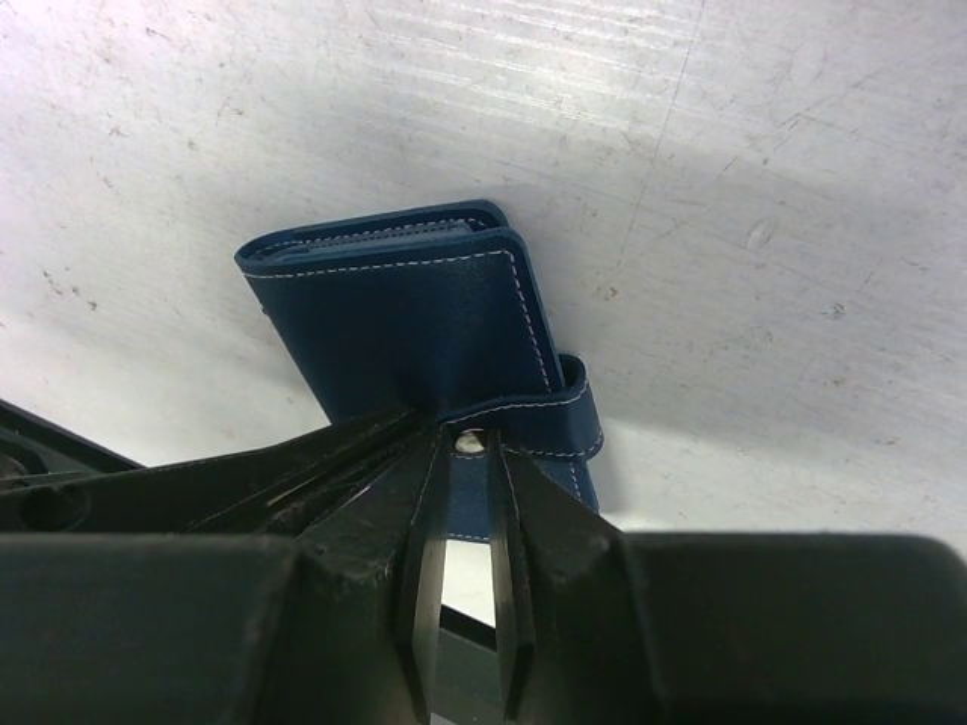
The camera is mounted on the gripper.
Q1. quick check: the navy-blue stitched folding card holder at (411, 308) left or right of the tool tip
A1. Left

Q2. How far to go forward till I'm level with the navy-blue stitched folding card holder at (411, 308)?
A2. 0.011 m

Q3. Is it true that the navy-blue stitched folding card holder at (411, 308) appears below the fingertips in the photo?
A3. No

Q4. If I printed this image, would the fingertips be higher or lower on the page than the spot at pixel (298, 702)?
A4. Higher

